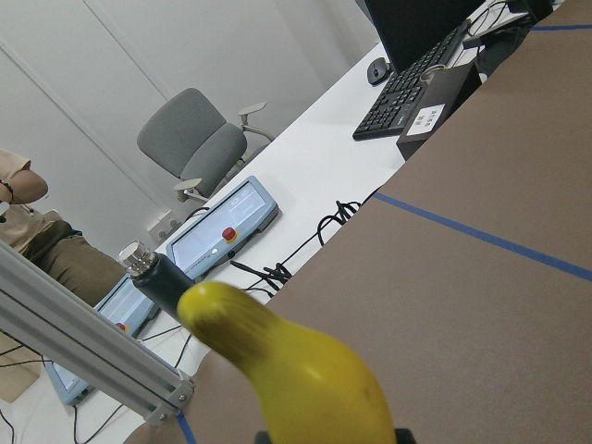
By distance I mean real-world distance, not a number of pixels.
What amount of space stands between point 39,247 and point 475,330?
56.11 inches

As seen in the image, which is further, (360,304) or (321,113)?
(321,113)

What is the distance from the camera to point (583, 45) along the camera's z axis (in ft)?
2.024

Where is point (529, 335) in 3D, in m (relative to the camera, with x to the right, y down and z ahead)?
(0.206, 0.101, 0.376)

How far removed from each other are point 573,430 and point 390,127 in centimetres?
72.9

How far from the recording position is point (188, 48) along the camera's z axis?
2.235 meters

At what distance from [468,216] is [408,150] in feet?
0.962

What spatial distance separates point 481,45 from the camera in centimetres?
92.4

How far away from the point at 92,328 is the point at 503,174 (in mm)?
519

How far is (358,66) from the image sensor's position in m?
1.356

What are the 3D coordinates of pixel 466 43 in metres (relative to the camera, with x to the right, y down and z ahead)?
(0.384, -0.398, 0.960)

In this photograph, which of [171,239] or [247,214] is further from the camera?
[171,239]

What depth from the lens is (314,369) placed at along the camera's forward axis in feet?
0.374

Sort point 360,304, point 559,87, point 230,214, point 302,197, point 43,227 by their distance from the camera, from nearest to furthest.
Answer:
point 360,304, point 559,87, point 302,197, point 230,214, point 43,227

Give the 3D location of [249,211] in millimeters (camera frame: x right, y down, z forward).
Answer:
(-110, -21, 1002)

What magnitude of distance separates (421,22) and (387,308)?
1.866 feet

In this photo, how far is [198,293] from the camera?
0.116 m

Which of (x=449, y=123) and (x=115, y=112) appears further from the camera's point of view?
(x=115, y=112)

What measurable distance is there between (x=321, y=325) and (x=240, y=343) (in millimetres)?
420

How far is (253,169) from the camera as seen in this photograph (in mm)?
1240

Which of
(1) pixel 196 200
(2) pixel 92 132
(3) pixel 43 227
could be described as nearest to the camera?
(3) pixel 43 227

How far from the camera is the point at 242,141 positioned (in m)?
2.198

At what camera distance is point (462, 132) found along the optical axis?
633 mm
